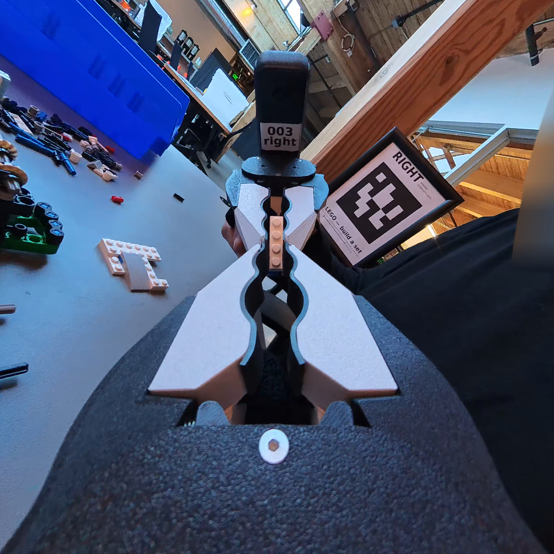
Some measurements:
Query: I need the depth offset of the surface at (x=512, y=56) relative to the surface at (x=25, y=114), please. Round it. Tell me briefly.
Result: Around 212 centimeters, I think.
Query: I need the depth offset of the surface at (x=535, y=59) relative to the surface at (x=442, y=313), please. Round it. Tell me briefly.
Result: Around 182 centimeters, I think.
Query: I need the depth offset of the surface at (x=403, y=247) relative to the surface at (x=232, y=346), please. Round it. Tell me briefly.
Result: Around 267 centimeters, I think.
Query: Estimate the camera's range to the surface at (x=10, y=37). Round it. Tell me briefly.
Result: 27 centimeters.
Query: Roughly how far is the surface at (x=232, y=346) from the surface at (x=442, y=313) in the actual scene? Round it. Tell me briefly.
Result: Best guess: 26 centimeters.
Query: What's the length of the vector from the surface at (x=512, y=56) to the surface at (x=535, y=59)? Round it. Tell me briefly.
Result: Around 40 centimeters.
